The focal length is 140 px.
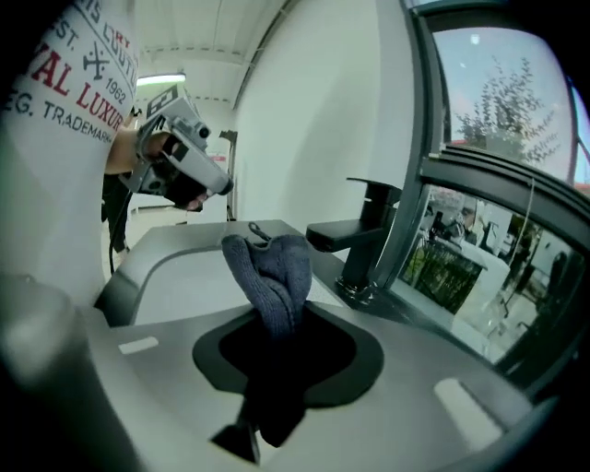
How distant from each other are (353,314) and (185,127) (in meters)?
0.272

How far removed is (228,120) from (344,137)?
165.29 inches

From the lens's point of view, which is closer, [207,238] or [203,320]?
[203,320]

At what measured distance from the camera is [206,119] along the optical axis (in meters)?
2.688

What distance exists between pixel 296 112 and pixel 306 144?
216 millimetres

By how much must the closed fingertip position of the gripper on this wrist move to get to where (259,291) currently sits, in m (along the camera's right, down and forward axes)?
(-0.013, -0.016, -0.025)

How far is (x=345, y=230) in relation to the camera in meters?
0.148

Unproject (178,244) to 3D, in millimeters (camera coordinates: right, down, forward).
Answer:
(-298, 33, 308)

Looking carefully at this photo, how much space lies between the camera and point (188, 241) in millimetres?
327

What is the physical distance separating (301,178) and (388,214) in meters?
0.385

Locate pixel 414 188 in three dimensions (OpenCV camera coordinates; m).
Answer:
(0.415, -0.147, 0.368)

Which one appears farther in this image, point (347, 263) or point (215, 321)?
point (347, 263)

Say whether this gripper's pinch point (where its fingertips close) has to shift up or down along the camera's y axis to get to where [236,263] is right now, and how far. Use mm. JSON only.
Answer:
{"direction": "up", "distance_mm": 33}

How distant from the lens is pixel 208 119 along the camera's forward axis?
271.6 centimetres

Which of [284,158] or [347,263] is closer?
[347,263]

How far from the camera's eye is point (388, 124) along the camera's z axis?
0.810 feet

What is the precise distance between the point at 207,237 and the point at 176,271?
0.493ft

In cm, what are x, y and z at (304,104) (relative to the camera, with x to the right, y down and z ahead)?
(5.4, -51.8, 44.6)

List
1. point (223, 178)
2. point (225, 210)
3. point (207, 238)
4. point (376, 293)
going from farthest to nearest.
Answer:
point (225, 210) > point (207, 238) > point (376, 293) > point (223, 178)

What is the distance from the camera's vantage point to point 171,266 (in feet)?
0.771

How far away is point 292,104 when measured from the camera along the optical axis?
0.523 m

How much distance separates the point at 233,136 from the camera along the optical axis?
2256 mm

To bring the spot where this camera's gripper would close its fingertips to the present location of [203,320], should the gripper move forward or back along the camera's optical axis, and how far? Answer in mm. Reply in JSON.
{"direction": "back", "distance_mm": 43}

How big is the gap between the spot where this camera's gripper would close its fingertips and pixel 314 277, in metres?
0.171

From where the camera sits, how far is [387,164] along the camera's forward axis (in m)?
0.294

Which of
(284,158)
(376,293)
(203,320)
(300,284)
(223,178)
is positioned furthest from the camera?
(284,158)

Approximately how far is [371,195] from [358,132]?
21.5cm
